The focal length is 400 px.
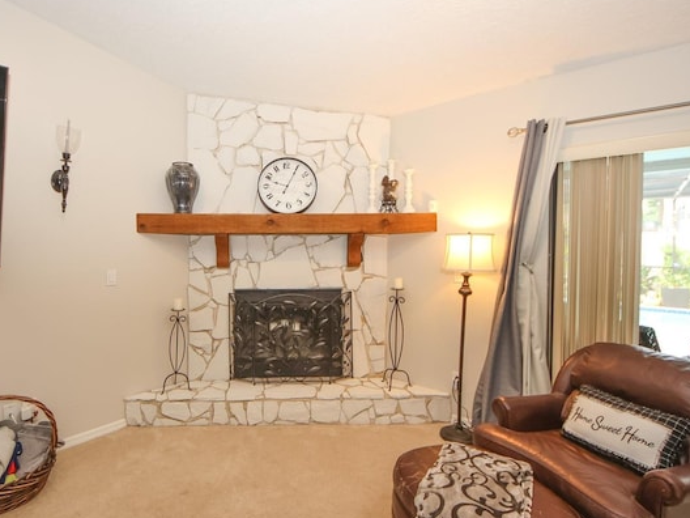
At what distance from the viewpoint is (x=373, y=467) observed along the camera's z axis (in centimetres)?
245

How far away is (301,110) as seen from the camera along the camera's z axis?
3.46 metres

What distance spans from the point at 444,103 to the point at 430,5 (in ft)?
4.14

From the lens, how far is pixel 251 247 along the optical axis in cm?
339

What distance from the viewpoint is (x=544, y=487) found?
5.36ft

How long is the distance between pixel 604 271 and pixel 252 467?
2.49 m

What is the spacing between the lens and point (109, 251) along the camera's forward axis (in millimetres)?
2763

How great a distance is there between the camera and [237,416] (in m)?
2.98

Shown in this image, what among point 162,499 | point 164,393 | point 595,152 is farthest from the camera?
point 164,393

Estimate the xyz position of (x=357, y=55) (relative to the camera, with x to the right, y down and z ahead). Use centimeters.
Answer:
(8, -130, 256)

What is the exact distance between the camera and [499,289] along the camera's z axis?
2.79 m

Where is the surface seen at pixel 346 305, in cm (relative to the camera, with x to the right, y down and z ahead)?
(1, 40, 348)

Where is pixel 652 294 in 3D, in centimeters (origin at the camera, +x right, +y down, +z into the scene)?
(242, 28, 318)

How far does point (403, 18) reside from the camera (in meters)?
2.16

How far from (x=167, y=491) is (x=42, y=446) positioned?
0.74 metres

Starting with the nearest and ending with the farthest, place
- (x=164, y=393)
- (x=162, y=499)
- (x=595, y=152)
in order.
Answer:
(x=162, y=499)
(x=595, y=152)
(x=164, y=393)

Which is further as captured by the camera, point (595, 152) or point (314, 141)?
point (314, 141)

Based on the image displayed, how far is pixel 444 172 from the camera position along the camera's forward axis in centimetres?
324

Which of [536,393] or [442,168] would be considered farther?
[442,168]

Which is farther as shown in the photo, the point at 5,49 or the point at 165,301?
the point at 165,301

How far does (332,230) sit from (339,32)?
1.34 metres

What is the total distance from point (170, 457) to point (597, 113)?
3462 millimetres

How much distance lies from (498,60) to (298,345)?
2552 millimetres
